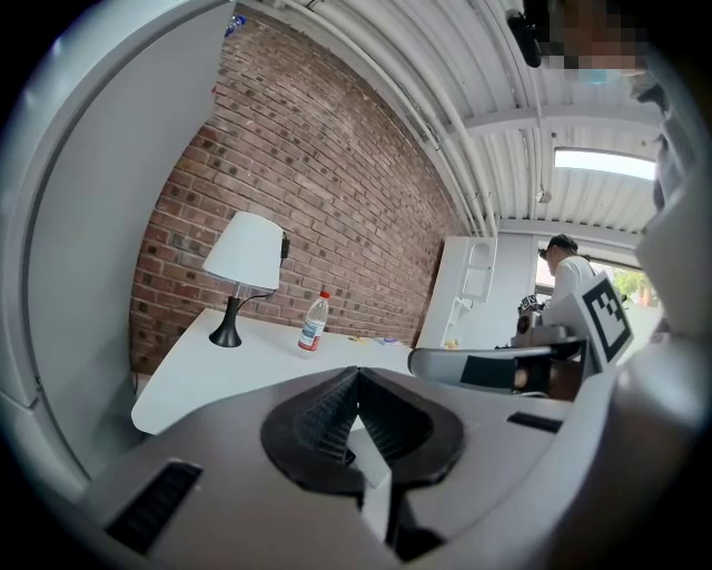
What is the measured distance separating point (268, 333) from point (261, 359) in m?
0.208

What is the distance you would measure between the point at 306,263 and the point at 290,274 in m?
0.101

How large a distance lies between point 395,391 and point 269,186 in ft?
2.902

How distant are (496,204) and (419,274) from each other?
2.012 m

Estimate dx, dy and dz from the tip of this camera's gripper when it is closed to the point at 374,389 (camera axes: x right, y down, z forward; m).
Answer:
(0.004, 0.010, -0.021)

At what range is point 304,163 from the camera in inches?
29.41

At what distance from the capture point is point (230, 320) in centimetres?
41.9

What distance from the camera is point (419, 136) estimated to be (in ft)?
4.107

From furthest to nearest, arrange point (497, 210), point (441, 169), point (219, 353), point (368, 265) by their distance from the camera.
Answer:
point (497, 210)
point (441, 169)
point (368, 265)
point (219, 353)

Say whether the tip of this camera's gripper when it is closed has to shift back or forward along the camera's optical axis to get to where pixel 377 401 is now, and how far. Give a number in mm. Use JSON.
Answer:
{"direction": "back", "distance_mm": 24}

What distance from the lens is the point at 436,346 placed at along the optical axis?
1542mm

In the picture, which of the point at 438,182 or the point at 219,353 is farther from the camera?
the point at 438,182

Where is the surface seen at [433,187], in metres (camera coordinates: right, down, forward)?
(0.850, -1.022, 1.582)

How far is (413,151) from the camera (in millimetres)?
1288

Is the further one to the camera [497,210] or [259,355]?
[497,210]

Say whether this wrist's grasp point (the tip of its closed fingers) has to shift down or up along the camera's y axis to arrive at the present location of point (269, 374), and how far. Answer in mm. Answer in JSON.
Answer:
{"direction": "down", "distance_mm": 181}

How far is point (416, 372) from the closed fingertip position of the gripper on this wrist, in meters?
0.047

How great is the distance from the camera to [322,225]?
0.881m

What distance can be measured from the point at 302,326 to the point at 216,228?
642 millimetres

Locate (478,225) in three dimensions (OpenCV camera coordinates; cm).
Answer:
(197.3, -89.8, 224.1)

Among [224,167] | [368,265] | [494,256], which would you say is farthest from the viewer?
[494,256]

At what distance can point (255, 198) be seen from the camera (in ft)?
2.115

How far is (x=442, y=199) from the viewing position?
1.744 meters

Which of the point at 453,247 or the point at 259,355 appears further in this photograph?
the point at 453,247

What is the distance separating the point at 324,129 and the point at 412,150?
931 mm

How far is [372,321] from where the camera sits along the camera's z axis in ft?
4.137

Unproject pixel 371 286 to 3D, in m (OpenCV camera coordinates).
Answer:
(0.117, 0.034, 1.192)
